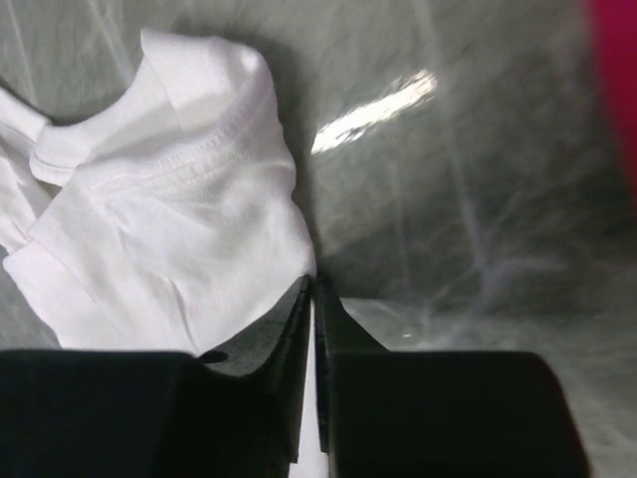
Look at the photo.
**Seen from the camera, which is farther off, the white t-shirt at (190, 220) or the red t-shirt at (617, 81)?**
The white t-shirt

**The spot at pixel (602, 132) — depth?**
Approx. 8.7 cm

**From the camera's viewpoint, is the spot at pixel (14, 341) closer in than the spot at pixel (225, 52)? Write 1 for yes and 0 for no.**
0

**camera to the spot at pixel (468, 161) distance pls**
Approx. 10.4 cm

